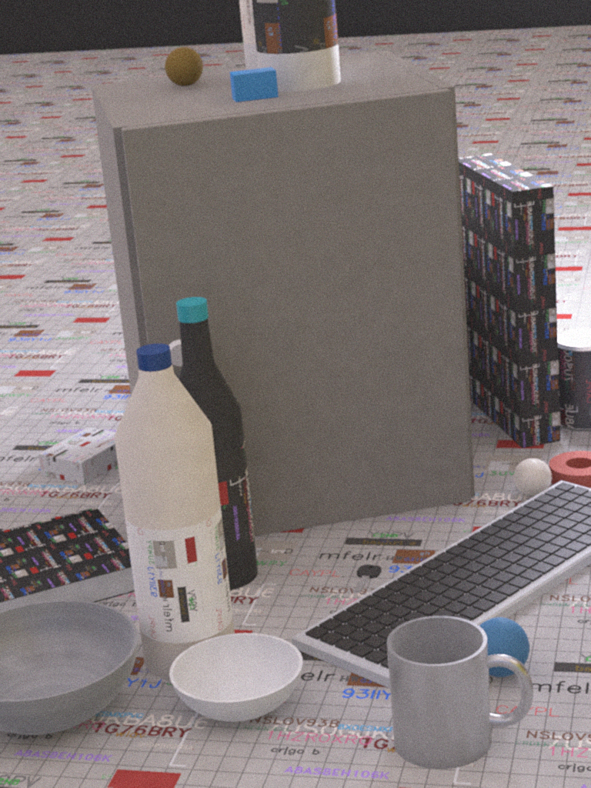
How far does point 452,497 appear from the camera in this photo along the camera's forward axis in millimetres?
1792

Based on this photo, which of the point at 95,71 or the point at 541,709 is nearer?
the point at 541,709

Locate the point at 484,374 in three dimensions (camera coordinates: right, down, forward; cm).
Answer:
(23.7, -2.5, 201.8)

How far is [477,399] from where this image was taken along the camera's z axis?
206.0 centimetres

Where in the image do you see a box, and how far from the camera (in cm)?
[511, 298], 187.8 cm

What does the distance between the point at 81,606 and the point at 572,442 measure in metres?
0.694

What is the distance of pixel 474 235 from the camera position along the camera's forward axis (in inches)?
77.45

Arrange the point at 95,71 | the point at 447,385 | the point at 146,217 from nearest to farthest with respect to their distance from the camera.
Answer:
1. the point at 146,217
2. the point at 447,385
3. the point at 95,71

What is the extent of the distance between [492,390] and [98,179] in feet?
5.643

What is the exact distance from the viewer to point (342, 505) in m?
1.768

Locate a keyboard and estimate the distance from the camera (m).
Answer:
(464, 580), 1.597 m

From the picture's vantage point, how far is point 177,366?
167.7cm

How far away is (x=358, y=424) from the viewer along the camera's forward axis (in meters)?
1.739

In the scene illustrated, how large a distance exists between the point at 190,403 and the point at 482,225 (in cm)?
63.1

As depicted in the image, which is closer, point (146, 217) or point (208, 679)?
point (208, 679)

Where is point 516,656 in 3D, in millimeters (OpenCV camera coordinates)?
(196, 232, 1422)

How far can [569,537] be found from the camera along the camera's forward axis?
1660 mm

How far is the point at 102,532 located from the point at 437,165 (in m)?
0.531

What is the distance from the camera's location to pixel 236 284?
5.445ft
